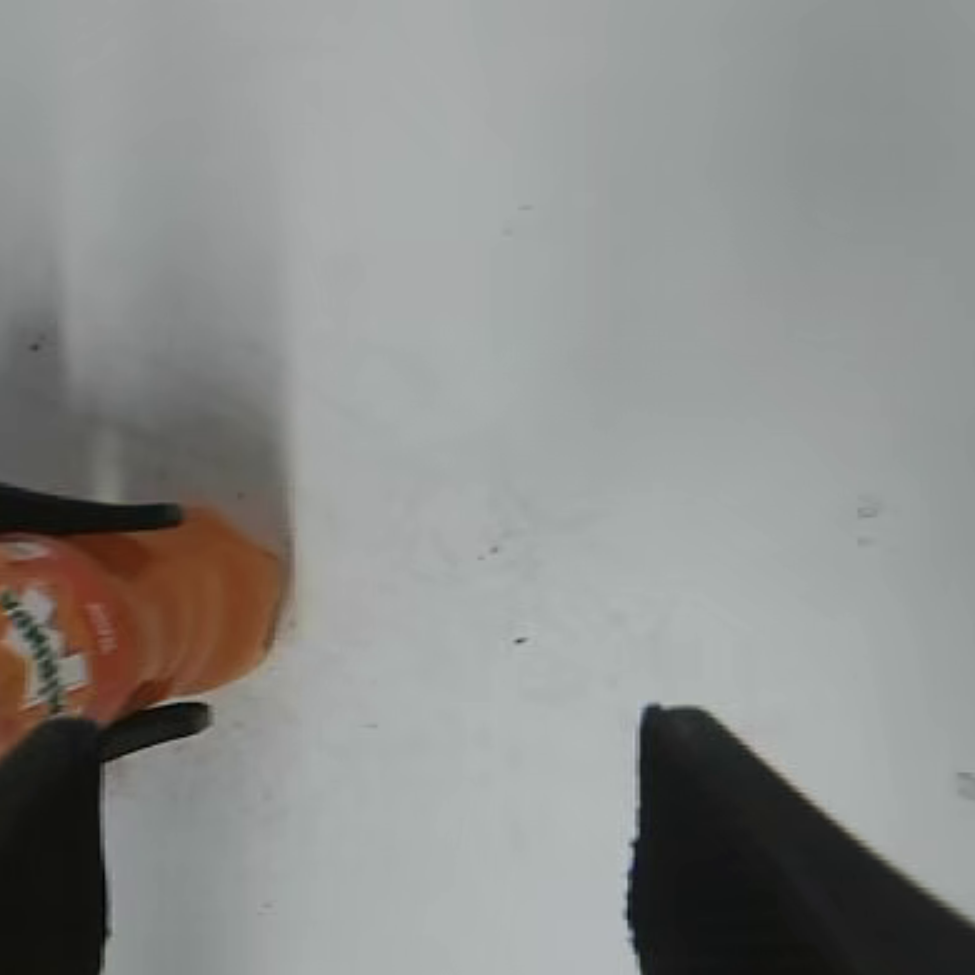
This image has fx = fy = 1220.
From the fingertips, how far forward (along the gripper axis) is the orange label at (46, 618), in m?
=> Roughly 0.140 m.
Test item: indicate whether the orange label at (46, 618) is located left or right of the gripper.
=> Left.
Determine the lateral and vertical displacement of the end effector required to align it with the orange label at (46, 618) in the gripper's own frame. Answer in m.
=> Left 0.068 m and down 0.050 m.
